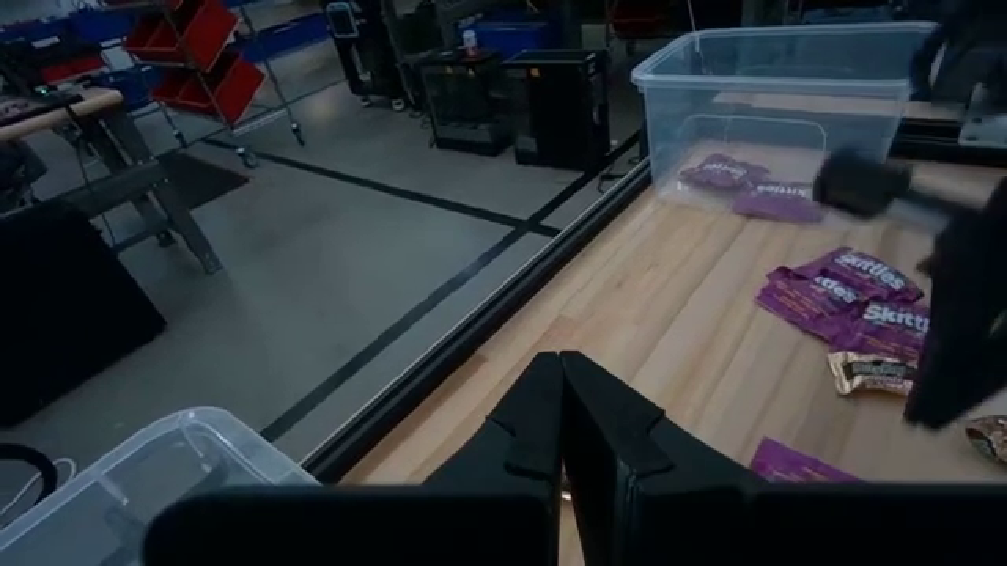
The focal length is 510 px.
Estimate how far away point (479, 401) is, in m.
0.406
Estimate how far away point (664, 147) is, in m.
0.554
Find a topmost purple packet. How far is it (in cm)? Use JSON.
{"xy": [855, 268], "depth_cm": 42.9}
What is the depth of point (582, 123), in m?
2.485
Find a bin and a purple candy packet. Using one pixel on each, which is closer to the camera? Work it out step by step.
Bin: at (784, 93), depth ≈ 44.3 cm
Purple candy packet: at (721, 172), depth ≈ 53.3 cm
Compare the depths: 44.3 < 53.3
Closer to the camera: bin
